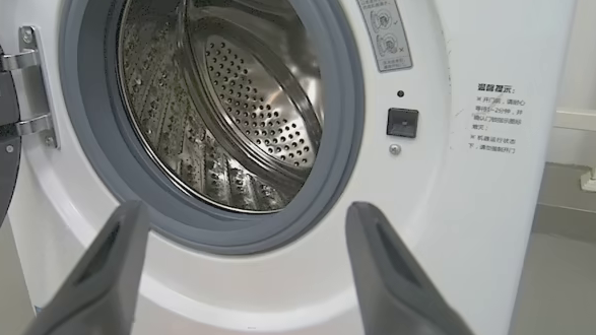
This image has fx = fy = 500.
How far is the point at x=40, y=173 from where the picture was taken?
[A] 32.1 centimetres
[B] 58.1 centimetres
B
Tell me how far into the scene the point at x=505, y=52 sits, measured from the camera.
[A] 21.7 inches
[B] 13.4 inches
B
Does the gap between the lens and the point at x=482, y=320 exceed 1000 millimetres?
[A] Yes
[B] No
B
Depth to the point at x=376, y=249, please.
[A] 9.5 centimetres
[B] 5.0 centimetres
A
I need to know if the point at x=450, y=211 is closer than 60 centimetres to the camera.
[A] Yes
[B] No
A
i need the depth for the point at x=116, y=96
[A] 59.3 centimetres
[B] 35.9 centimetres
A
